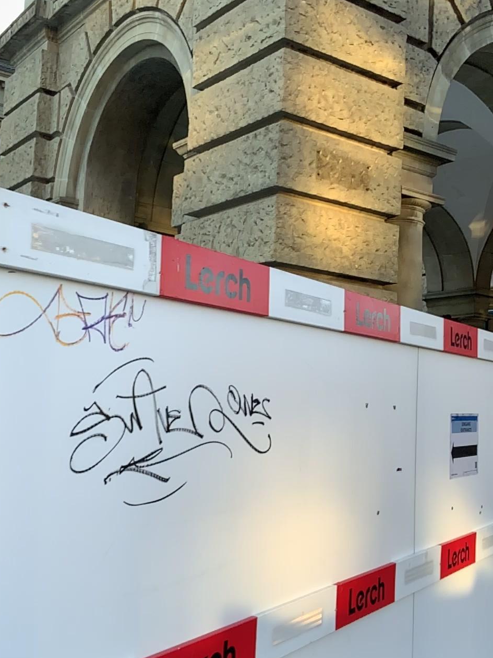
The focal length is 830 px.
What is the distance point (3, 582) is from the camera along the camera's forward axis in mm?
1637

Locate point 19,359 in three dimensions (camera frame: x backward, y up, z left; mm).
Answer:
(-1679, -60, 450)

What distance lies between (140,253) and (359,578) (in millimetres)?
1608

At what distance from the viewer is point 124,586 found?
1931 mm

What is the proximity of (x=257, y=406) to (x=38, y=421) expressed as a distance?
2.78 ft

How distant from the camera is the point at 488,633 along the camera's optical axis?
14.1 feet

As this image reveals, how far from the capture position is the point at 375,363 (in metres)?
3.09

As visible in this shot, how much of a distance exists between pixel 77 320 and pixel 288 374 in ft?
3.06

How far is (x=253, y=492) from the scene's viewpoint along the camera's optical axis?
2417 millimetres

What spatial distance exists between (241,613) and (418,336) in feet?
4.86

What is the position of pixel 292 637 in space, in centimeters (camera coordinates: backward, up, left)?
(-258, -95, -14)

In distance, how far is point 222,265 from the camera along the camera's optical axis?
2.28m

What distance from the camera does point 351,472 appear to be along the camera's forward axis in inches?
116

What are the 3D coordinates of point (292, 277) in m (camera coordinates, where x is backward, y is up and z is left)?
(-2.60, 0.16, -0.15)

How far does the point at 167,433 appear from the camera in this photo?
2.07 metres

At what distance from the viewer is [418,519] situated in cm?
344
